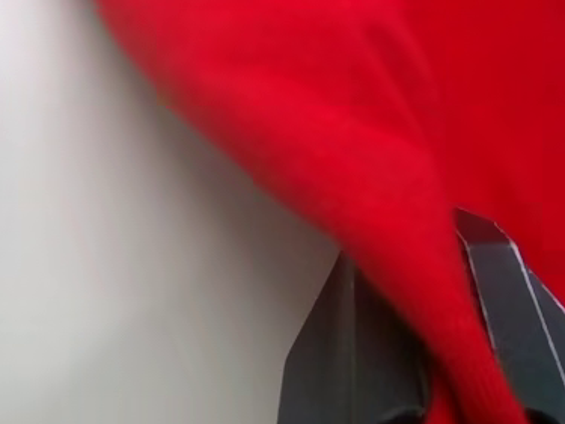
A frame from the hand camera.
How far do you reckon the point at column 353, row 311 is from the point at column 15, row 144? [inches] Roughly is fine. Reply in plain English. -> The point at column 15, row 144 lies at a distance from the point at column 353, row 311 of about 3 in.
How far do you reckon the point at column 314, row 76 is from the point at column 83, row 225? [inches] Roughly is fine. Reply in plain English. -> The point at column 83, row 225 lies at a distance from the point at column 314, row 76 of about 2 in.
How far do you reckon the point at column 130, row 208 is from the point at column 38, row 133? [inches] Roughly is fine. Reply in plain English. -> The point at column 38, row 133 lies at a distance from the point at column 130, row 208 of about 1 in.
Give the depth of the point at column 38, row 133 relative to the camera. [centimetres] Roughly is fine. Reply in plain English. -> Looking through the camera, the point at column 38, row 133 is about 11 cm away.
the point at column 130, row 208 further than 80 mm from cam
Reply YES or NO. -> YES
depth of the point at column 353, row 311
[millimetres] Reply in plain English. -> Relative to the camera, the point at column 353, row 311 sits at a depth of 63 mm.
